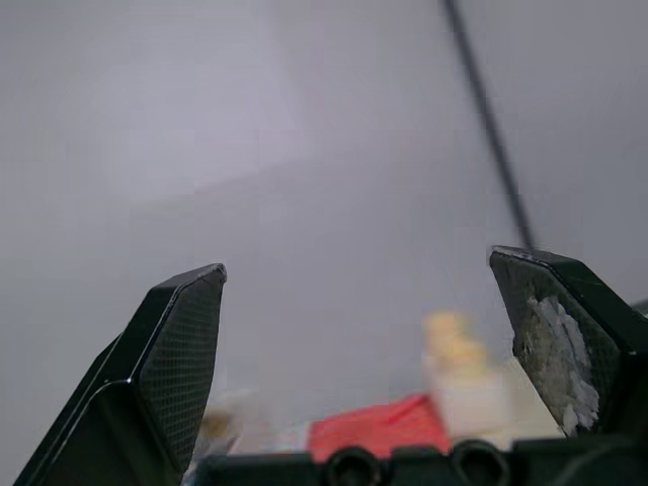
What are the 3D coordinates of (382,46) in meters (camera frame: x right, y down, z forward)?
(0.115, -0.410, 0.804)

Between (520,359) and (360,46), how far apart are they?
32.80 inches

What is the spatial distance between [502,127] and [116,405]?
0.917 m

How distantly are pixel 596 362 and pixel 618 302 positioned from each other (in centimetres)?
1.2

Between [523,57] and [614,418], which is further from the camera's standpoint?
[523,57]

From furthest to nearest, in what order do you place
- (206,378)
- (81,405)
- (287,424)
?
1. (287,424)
2. (206,378)
3. (81,405)

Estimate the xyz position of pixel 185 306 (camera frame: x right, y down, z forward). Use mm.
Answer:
(-28, 12, 79)

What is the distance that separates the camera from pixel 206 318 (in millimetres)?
90

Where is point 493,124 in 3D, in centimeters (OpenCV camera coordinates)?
(35.6, -26.1, 83.7)

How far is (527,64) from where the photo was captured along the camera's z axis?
2.432ft

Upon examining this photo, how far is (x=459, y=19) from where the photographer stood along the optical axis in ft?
2.701

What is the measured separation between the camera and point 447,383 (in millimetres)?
525

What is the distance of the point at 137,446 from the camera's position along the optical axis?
0.064m

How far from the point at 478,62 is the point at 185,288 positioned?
0.895 metres

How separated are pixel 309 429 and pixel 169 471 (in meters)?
0.714

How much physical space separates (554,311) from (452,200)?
30.90 inches

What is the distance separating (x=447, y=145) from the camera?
2.692 feet

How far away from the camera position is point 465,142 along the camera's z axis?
82.6cm

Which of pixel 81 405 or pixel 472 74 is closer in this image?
pixel 81 405

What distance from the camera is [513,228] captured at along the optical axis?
84.1 cm

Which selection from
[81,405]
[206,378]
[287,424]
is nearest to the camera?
[81,405]

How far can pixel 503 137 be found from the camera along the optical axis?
33.12 inches

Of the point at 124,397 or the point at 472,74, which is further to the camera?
the point at 472,74
